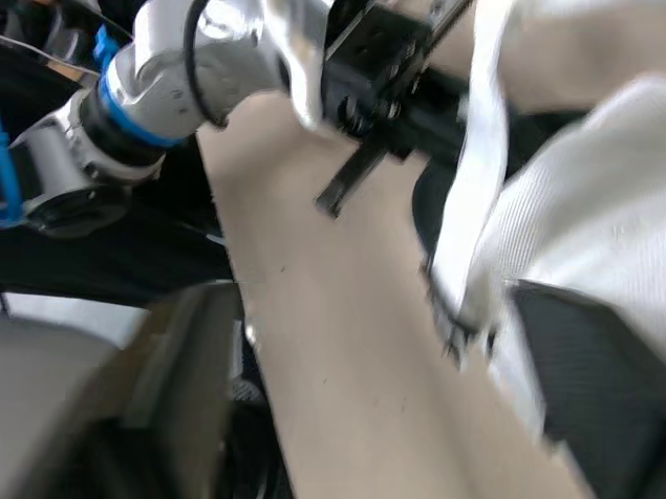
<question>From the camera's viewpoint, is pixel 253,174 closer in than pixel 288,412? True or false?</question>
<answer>False</answer>
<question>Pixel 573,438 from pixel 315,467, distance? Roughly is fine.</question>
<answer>Around 7 in</answer>
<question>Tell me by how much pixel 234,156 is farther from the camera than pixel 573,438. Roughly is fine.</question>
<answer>Around 10 in</answer>
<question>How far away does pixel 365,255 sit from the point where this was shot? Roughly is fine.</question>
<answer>Around 9 in</answer>
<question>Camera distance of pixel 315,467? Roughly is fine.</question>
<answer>Around 8 in</answer>
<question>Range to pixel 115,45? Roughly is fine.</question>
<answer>Around 10 in</answer>
